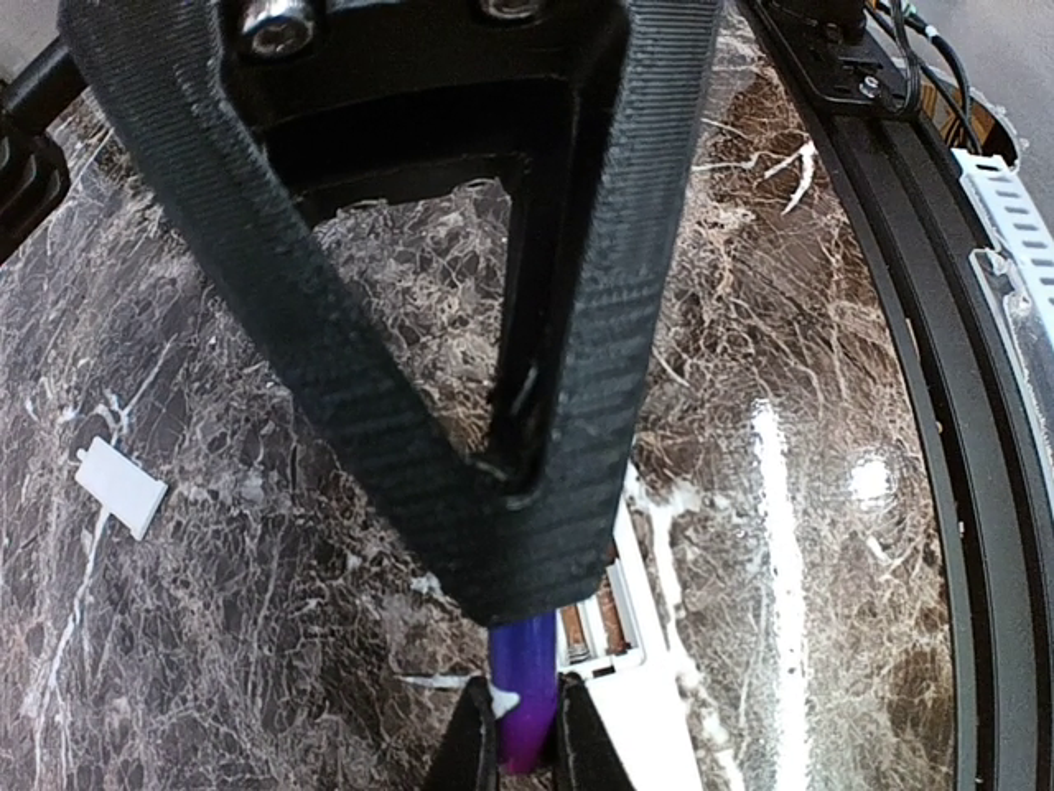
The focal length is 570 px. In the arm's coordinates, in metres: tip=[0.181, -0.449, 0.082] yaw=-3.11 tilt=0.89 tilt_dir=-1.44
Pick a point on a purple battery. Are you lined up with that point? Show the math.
Purple battery: at (521, 646)
Going straight down, the gripper lands at: (526, 697)
Offset right in the picture ~ 0.002 m
Offset up in the picture ~ 0.009 m
Picture right, in the arm's axes = (cos(yaw), sin(yaw)) = (cos(-3.11), sin(-3.11)) = (-1.000, -0.032)
Picture up, in the arm's axes = (-sin(yaw), cos(yaw)) = (0.032, -1.000)
Move = offset right * picture right + offset up * picture up = 0.002 * (-1.000, -0.032) + 0.009 * (0.032, -1.000) = (-0.002, -0.009) m
Target = tip + move = (0.181, -0.449) + (-0.002, -0.009) = (0.179, -0.458) m
Length of the move = sqrt((-0.002)**2 + (-0.009)**2) = 0.009 m
Lined up (within 0.02 m)? 0.009 < 0.02, so yes
